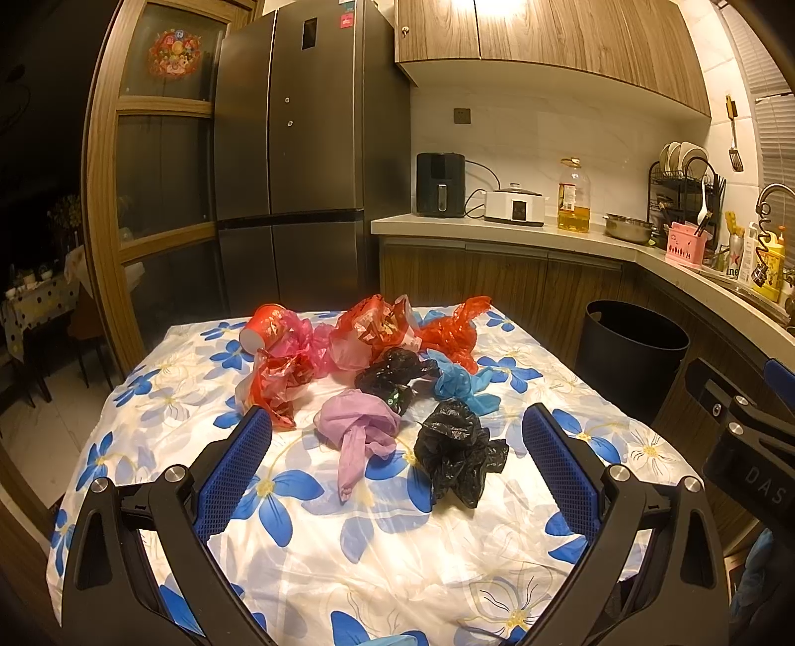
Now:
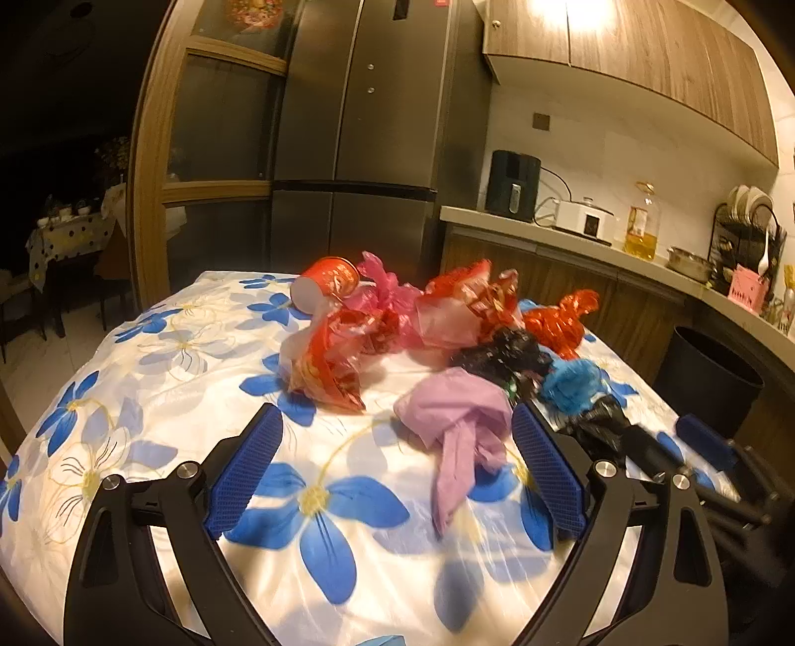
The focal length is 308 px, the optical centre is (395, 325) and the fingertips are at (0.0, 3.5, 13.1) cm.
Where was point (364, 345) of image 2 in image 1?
[289, 381]
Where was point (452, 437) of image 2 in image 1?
[347, 437]
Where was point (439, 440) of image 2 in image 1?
[341, 440]
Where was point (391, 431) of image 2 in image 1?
[315, 438]
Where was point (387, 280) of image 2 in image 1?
[302, 327]
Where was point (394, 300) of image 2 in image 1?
[312, 340]
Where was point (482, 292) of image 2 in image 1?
[369, 326]
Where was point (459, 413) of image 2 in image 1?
[351, 421]
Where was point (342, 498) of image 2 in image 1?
[282, 485]
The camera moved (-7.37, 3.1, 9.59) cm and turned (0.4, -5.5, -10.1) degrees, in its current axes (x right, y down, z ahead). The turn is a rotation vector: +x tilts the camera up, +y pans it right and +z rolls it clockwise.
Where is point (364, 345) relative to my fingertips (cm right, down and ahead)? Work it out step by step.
Same point in image 1: (289, 381)
Lens distortion: too large to triangulate
Depth by eye: about 24.3 cm
Right of the camera = (x - centre x) * depth / focal length = (364 - 395) * 24.3 / 308 = -2.4 cm
Down from the camera = (y - centre y) * depth / focal length = (345 - 325) * 24.3 / 308 = 1.6 cm
From the fingertips = (right, down, depth) - fingertips = (-2.4, 1.6, 24.3) - (0.0, 3.5, 13.1) = (-2.4, -1.9, 11.2) cm
If I closed now, would that point be between the fingertips? no
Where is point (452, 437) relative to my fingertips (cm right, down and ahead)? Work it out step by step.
Same point in image 1: (347, 437)
Lens distortion: too large to triangulate
Depth by eye: about 18.8 cm
Right of the camera: about 3.7 cm
Down from the camera: about 7.3 cm
From the fingertips = (right, down, depth) - fingertips = (3.7, 7.3, 18.8) - (0.0, 3.5, 13.1) = (3.7, 3.8, 5.7) cm
If I closed now, would that point be between the fingertips? no
